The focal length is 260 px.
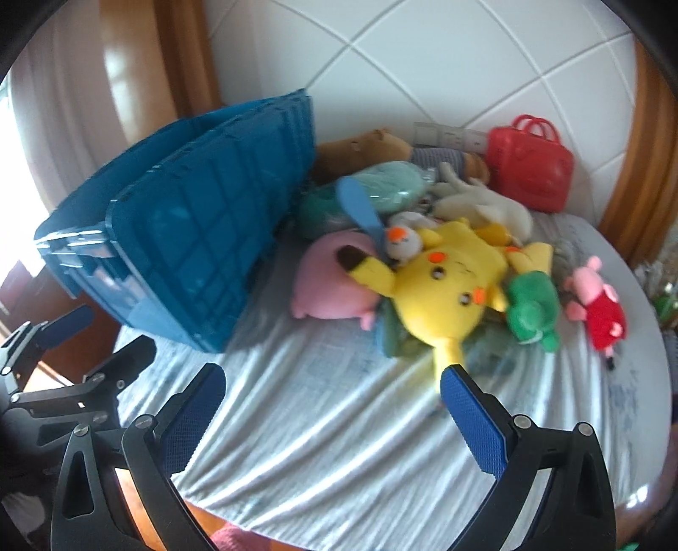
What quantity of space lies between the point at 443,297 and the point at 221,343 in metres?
0.345

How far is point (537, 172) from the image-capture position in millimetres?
513

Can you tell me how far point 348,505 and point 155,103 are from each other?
111.4 centimetres

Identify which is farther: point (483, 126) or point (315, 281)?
point (483, 126)

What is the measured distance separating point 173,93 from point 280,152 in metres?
0.581

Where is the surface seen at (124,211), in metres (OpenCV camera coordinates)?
(-0.176, -0.066, 0.161)

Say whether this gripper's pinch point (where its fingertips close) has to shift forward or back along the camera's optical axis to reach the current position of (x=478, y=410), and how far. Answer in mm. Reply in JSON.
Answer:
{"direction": "back", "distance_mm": 54}

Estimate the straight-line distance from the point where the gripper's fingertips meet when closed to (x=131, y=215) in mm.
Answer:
204

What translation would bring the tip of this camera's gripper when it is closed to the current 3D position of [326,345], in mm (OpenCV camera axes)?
(-14, 51, 276)

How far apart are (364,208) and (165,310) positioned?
0.281 metres

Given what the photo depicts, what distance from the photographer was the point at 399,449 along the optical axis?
28.9 centimetres

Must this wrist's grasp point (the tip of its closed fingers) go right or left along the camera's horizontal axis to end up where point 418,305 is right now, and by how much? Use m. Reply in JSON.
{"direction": "right", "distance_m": 0.110}

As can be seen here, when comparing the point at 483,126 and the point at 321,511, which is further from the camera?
the point at 483,126

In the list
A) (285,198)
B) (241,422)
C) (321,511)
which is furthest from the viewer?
(285,198)

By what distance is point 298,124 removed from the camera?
461 millimetres

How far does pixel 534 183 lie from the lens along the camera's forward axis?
53.6 cm

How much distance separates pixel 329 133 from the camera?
744 millimetres

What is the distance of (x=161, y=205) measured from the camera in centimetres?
19.5

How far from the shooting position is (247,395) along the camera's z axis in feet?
1.168

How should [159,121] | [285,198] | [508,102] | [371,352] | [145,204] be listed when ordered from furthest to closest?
[159,121] → [508,102] → [285,198] → [371,352] → [145,204]

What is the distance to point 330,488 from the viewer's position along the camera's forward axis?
262 mm

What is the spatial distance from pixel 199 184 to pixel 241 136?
0.107 metres

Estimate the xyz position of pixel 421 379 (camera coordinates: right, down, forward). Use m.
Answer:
(0.126, 0.130, 0.350)

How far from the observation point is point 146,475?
0.042m

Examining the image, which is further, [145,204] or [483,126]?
[483,126]

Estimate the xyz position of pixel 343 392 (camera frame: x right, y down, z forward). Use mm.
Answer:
(14, 146, 351)

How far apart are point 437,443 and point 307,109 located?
0.685 metres
